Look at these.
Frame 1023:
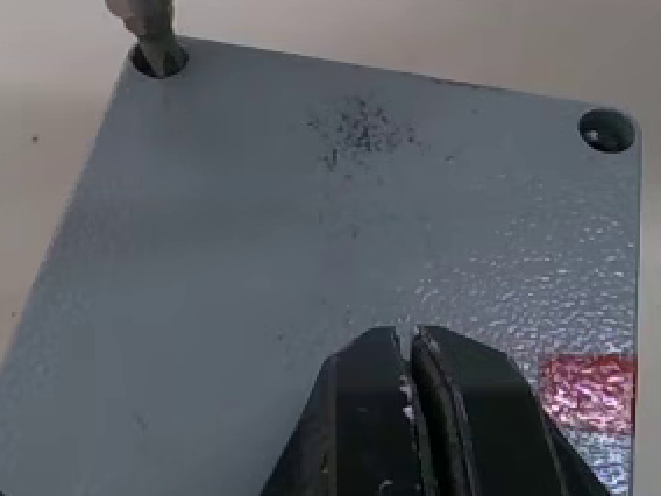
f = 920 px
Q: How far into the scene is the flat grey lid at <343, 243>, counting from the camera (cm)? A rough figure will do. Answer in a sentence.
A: In this image, the depth of the flat grey lid at <343, 243> is roughly 11 cm.
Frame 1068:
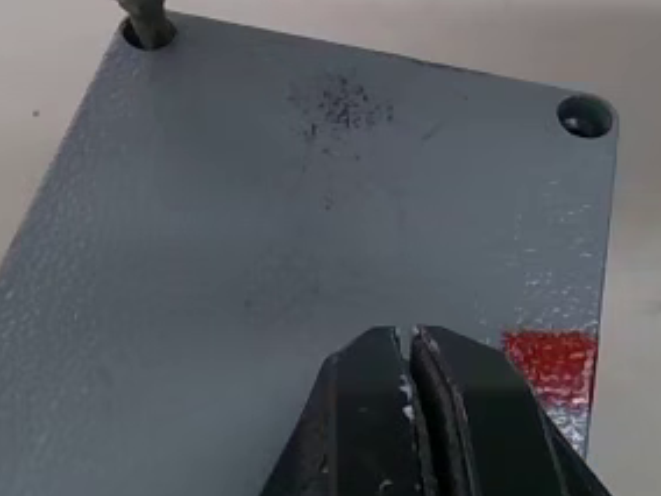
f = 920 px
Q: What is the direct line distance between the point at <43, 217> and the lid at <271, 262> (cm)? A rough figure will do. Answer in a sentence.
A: The distance separating the point at <43, 217> and the lid at <271, 262> is roughly 3 cm.
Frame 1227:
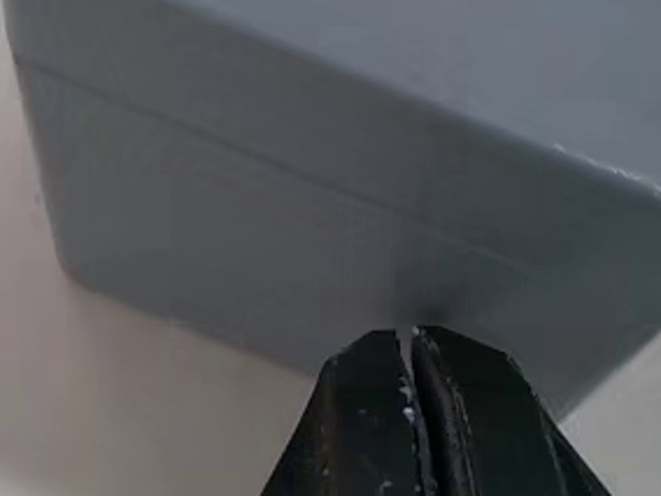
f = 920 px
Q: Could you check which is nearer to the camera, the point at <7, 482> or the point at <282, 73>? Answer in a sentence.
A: In this photo, of the point at <7, 482> and the point at <282, 73>, the one closer to the camera is the point at <282, 73>.
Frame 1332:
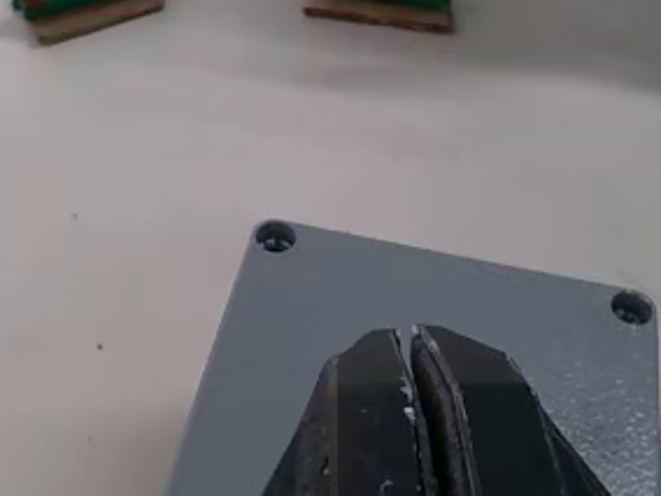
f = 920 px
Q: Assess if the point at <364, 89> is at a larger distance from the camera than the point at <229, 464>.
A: yes
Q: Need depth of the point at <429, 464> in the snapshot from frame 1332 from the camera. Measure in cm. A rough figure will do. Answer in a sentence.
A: The photo places the point at <429, 464> in the snapshot from frame 1332 at a depth of 7 cm.
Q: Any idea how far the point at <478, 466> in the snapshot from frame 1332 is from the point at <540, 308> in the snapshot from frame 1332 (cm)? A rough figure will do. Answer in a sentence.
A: The distance from the point at <478, 466> in the snapshot from frame 1332 to the point at <540, 308> in the snapshot from frame 1332 is 10 cm.
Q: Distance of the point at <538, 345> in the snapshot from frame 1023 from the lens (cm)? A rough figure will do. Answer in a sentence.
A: The point at <538, 345> in the snapshot from frame 1023 appears at a camera distance of 11 cm.
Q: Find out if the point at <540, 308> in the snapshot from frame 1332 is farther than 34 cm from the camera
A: no
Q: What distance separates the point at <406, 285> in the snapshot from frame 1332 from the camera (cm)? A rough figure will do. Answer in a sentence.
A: Seen from the camera, the point at <406, 285> in the snapshot from frame 1332 lies at a depth of 16 cm.
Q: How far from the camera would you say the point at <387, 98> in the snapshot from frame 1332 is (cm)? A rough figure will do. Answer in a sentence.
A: The point at <387, 98> in the snapshot from frame 1332 is at a depth of 28 cm.
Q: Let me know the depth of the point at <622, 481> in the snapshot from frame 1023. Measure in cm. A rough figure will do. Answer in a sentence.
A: The distance from the camera to the point at <622, 481> in the snapshot from frame 1023 comes out to 9 cm.
